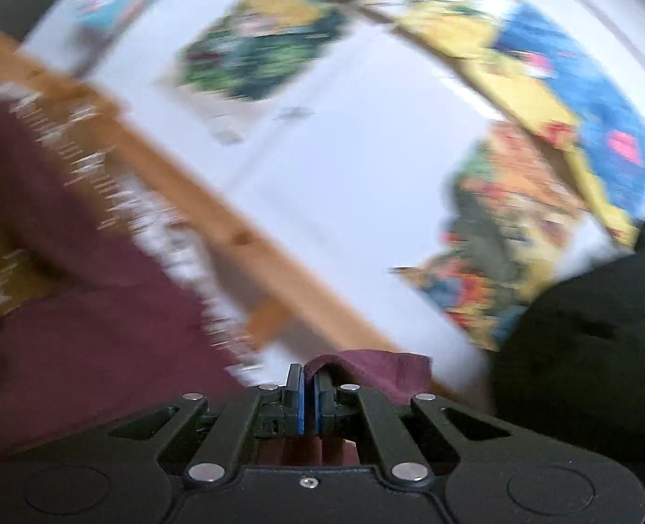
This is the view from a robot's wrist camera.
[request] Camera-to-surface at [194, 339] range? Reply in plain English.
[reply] I'd estimate 14.8 inches.
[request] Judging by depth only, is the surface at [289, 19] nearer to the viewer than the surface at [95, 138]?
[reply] No
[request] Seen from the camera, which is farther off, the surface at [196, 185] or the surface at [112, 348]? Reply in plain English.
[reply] The surface at [196, 185], it's more distant.
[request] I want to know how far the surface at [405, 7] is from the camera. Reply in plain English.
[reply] 22.2 inches from the camera.
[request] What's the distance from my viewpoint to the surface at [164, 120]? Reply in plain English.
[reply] Looks like 22.9 inches.
